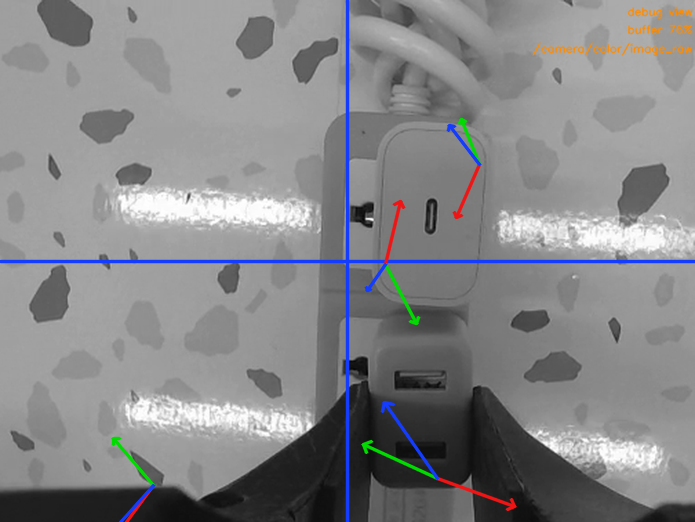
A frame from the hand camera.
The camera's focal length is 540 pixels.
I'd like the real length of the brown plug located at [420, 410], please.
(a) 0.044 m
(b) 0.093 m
(a) 0.044 m

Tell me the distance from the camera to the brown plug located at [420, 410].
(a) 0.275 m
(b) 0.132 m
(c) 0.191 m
(b) 0.132 m

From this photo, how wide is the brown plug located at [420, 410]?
0.024 m.

